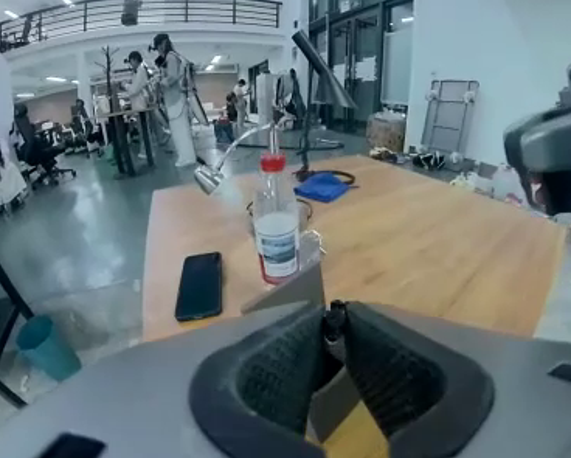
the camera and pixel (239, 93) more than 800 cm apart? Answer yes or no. no
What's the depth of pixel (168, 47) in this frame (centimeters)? 204.8 cm
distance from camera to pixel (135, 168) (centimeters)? 297.0 cm
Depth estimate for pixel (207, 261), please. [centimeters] 46.9 cm
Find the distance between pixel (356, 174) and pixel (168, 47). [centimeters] 263.6 cm
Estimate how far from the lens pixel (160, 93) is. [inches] 97.6 in
